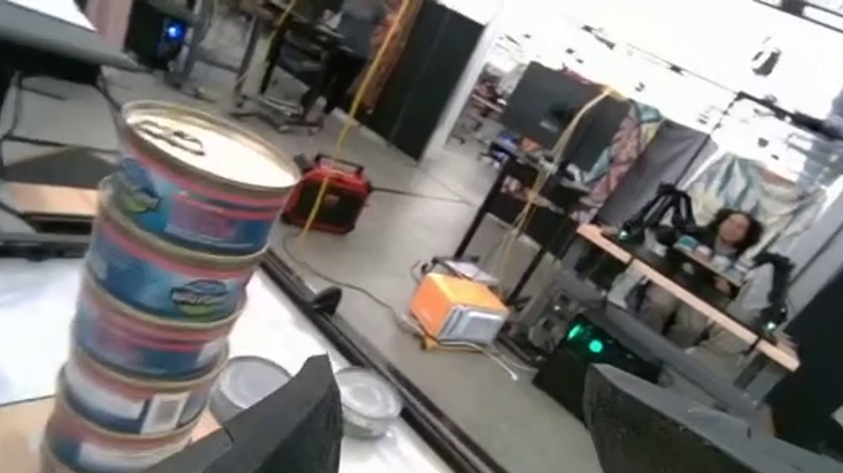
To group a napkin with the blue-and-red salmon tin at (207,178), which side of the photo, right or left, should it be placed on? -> Left.
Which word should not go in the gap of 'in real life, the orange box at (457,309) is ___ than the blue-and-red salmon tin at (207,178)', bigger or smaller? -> Smaller.
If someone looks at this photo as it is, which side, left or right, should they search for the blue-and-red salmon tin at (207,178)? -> Left.
